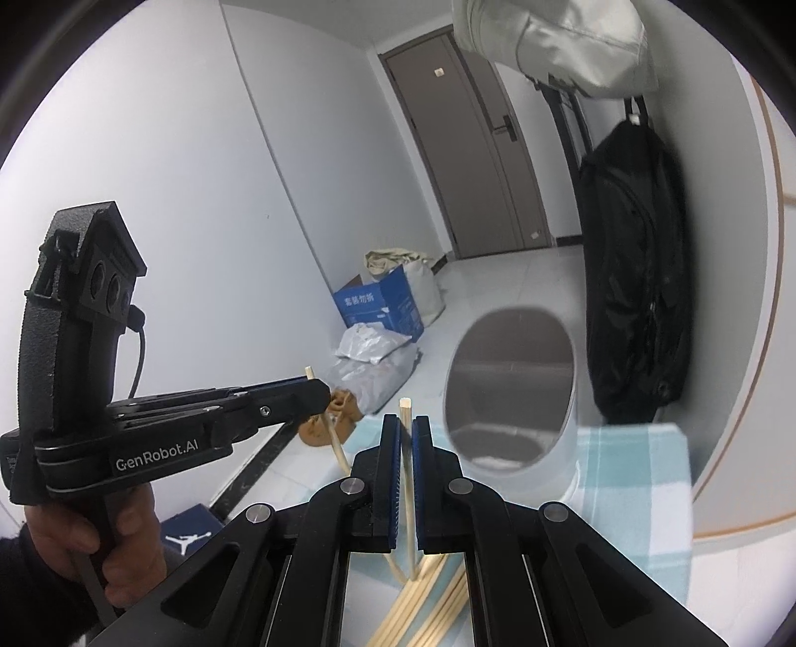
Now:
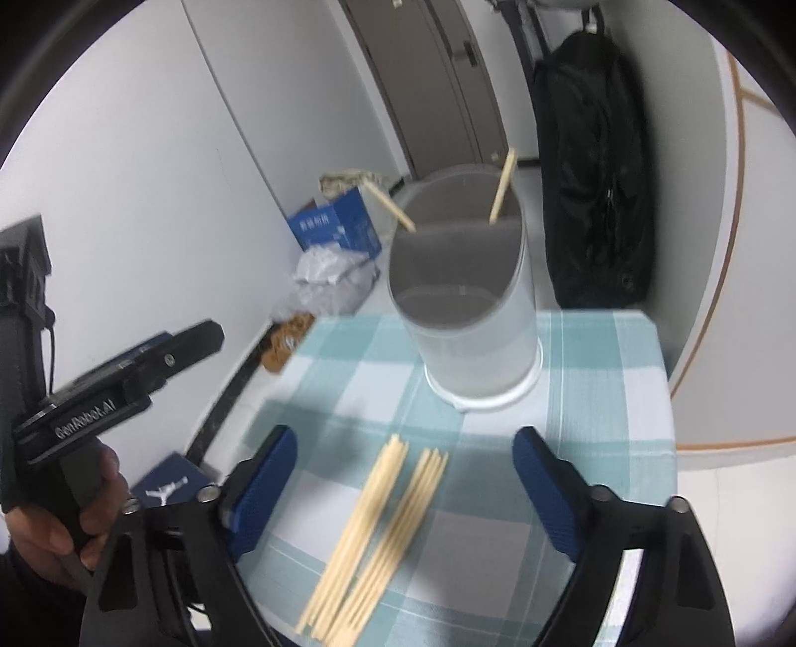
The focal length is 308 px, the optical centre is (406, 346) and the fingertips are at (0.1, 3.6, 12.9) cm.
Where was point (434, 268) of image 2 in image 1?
[486, 403]
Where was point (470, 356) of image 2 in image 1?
[516, 490]
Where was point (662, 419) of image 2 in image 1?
[682, 532]
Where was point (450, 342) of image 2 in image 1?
[498, 482]
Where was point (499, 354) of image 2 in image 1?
[542, 486]
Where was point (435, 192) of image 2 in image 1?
[493, 323]
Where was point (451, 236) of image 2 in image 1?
[508, 377]
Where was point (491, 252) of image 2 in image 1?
[544, 395]
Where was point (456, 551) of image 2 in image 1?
out of view
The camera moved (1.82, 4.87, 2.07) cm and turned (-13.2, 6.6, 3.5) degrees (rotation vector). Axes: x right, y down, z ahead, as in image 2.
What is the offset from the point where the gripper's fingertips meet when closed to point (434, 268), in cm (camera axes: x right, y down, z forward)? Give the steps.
Match in image 1: (486, 403)
Lens distortion: too large to triangulate
Depth by eye: about 24.9 cm
Right of the camera: about 2.3 cm
Down from the camera: about -6.5 cm
Offset = (right, down, depth) - fingertips = (2.3, -6.5, 24.9) - (0.1, 3.6, 12.9) = (2.2, -10.1, 12.0) cm
Between the fingers? no
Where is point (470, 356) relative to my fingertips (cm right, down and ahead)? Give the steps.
Match in image 1: (516, 490)
Lens distortion: too large to triangulate
Depth by eye: about 21.9 cm
Right of the camera = (x - centre x) * depth / focal length = (470 - 406) * 21.9 / 308 = 4.6 cm
Down from the camera = (y - centre y) * depth / focal length = (356 - 346) * 21.9 / 308 = 0.7 cm
Offset = (right, down, depth) - fingertips = (4.6, 0.7, 21.9) - (0.1, 3.6, 12.9) = (4.5, -2.9, 9.0) cm
Between the fingers? no
